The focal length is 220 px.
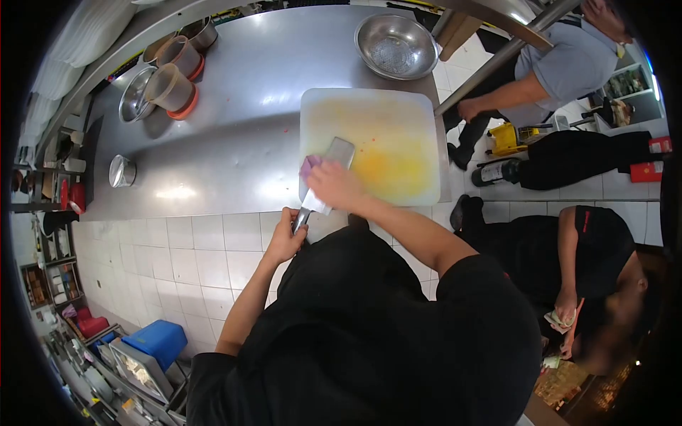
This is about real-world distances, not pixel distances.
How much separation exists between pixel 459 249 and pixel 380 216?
0.182m

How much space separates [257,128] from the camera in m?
0.584

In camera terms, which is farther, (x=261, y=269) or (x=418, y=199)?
(x=418, y=199)

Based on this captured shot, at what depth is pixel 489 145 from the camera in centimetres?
148.7

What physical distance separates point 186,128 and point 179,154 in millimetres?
94

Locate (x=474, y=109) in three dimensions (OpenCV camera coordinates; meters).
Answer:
(0.537, -0.398, 0.723)

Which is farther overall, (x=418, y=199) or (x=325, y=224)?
(x=325, y=224)

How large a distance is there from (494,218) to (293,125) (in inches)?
47.66

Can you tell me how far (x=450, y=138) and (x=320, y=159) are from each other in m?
1.312

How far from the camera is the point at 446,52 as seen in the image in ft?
1.664

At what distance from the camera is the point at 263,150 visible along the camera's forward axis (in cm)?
59.0

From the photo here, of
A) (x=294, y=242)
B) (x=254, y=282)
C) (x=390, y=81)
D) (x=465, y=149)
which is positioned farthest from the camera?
(x=465, y=149)

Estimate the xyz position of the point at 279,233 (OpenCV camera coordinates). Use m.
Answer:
(-0.150, 0.063, 0.488)

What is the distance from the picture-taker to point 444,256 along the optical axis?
1.094ft

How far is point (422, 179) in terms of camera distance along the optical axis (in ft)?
1.903

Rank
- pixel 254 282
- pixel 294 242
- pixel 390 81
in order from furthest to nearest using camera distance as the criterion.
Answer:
pixel 390 81 → pixel 294 242 → pixel 254 282

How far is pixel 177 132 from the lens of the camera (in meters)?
0.562

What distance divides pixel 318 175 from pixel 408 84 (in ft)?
1.319

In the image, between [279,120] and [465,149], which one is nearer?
[279,120]

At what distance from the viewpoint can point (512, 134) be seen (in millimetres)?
1206

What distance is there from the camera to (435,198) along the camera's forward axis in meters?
0.582

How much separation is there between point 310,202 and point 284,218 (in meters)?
0.085

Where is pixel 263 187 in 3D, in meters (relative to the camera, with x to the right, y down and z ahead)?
(-0.228, -0.052, 0.588)
